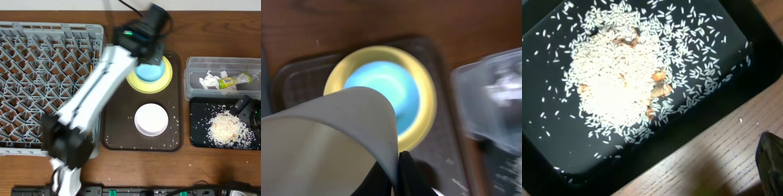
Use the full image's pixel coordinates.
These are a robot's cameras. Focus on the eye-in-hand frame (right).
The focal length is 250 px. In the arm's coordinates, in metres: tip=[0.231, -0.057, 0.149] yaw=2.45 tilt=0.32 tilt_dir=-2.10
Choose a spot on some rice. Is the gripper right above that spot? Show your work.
Rice: pixel (619, 72)
Spot straight below the gripper: (641, 80)
Gap right in the picture ~ -0.022 m
Gap up in the picture ~ 0.008 m
Picture right, in the arm's axes = (cos(yaw), sin(yaw)) = (cos(2.45), sin(2.45)) = (-0.770, 0.638)
Picture up, in the arm's axes = (-sin(yaw), cos(yaw)) = (-0.638, -0.770)
Move = gap right * picture right + gap up * picture up = -0.022 * (-0.770, 0.638) + 0.008 * (-0.638, -0.770) = (0.012, -0.020) m
Target = tip + move = (0.231, -0.057) + (0.012, -0.020) = (0.243, -0.077) m
Length of the move = sqrt(0.012**2 + (-0.020)**2) = 0.023 m
Lined up (within 0.02 m)? 0.023 >= 0.02, so no
